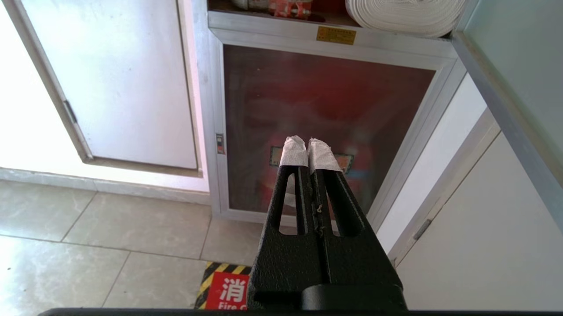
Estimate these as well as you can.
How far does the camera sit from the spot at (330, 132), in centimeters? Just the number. 89.7
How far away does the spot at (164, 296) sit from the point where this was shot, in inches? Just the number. 43.6
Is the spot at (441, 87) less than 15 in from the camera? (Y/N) N
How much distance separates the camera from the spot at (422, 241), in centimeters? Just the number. 90.5
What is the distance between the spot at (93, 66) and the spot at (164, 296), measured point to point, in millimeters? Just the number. 913
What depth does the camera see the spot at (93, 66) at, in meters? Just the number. 1.035
